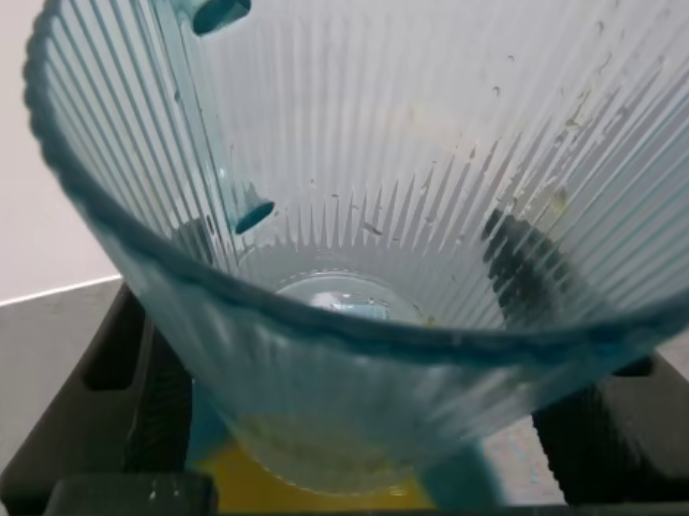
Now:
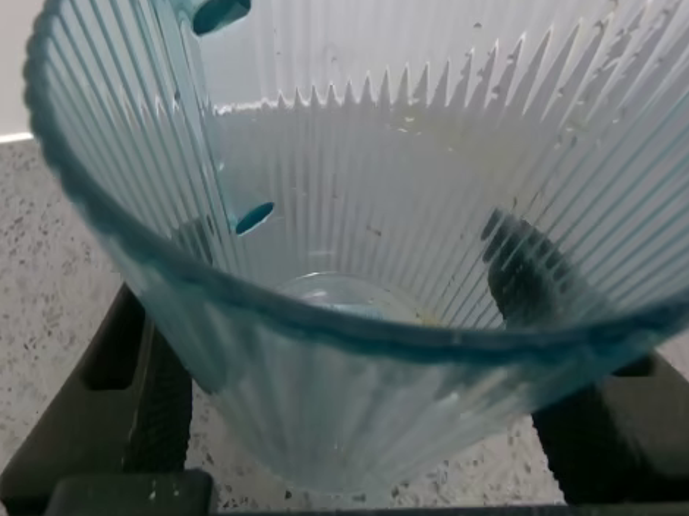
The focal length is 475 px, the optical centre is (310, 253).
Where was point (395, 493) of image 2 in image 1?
hidden
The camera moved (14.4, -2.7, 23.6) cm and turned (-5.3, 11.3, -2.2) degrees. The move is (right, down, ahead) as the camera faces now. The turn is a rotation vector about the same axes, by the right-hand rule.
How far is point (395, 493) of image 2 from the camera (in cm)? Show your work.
Same point in image 1: hidden, so can't triangulate
Depth: about 17.5 cm
